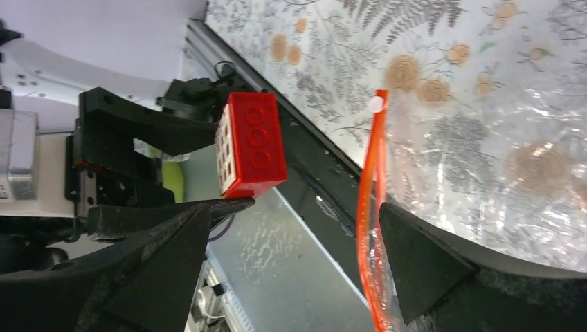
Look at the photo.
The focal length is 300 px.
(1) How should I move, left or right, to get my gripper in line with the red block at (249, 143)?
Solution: left
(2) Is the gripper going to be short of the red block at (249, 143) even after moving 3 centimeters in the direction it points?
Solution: yes
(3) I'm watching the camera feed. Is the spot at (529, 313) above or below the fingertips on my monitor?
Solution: below
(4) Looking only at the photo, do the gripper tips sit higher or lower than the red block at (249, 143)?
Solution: lower
